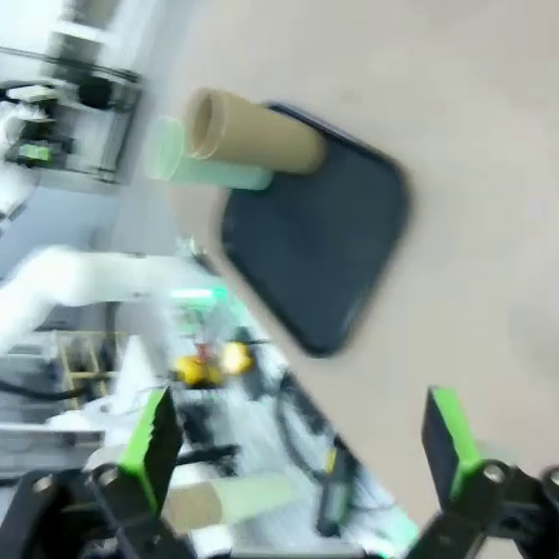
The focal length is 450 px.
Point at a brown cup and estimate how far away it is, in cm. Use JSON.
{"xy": [230, 130], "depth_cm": 47.3}
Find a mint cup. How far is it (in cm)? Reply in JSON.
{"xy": [171, 164], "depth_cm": 56.4}
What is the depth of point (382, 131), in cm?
49.9
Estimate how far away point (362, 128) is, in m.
0.523
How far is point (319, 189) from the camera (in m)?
0.575
